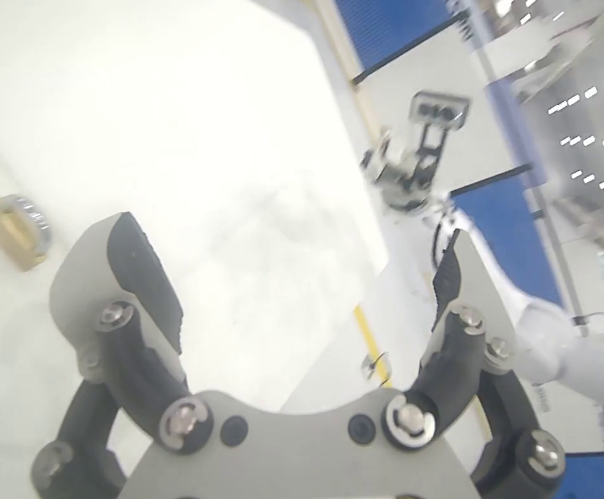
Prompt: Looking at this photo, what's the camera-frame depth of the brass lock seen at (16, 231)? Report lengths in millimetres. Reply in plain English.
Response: The distance between the lens and the brass lock seen at (16, 231) is 183 millimetres.

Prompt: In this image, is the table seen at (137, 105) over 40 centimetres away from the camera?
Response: No.

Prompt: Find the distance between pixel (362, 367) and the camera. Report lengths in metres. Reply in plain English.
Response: Along the camera's viewing axis, pixel (362, 367) is 1.946 metres out.

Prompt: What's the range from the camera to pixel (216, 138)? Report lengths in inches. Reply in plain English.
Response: The camera sees pixel (216, 138) at a depth of 14.7 inches.

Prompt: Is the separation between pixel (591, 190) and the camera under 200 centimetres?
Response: No.

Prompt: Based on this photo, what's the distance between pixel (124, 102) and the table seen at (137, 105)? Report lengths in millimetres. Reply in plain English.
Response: The 3D distance between pixel (124, 102) and the table seen at (137, 105) comes to 12 millimetres.

